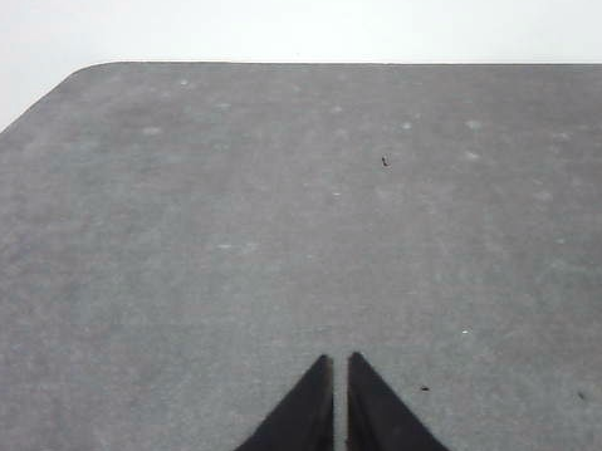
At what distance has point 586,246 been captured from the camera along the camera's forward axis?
36.0cm

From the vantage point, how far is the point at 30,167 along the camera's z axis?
1.560 ft

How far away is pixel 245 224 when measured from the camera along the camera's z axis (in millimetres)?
396

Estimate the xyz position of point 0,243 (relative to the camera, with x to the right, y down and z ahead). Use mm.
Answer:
(-192, 12, 384)

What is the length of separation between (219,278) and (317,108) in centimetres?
28.5

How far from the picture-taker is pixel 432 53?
0.690m

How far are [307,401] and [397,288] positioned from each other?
0.239 m

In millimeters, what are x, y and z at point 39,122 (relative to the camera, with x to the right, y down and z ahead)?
(-244, -96, 558)

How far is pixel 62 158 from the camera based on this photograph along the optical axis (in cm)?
48.8

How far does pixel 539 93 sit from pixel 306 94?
0.252m

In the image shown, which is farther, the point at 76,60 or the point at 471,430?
the point at 76,60

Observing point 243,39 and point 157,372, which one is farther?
point 243,39

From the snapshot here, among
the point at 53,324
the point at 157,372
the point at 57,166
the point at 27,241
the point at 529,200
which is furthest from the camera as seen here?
the point at 57,166

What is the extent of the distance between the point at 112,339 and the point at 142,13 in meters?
0.489

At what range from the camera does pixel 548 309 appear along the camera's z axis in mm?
310

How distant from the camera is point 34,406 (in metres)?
0.267

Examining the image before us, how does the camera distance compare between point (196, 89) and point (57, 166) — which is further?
point (196, 89)

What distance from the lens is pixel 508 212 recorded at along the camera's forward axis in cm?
39.8

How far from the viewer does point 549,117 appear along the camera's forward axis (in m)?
0.546

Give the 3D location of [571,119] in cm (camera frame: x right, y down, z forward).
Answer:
(26.2, -10.3, 54.2)

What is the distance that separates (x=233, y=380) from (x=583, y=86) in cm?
54.3

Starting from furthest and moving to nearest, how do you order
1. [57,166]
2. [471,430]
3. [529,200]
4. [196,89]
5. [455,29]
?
[455,29] > [196,89] > [57,166] > [529,200] > [471,430]

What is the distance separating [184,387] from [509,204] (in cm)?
26.5
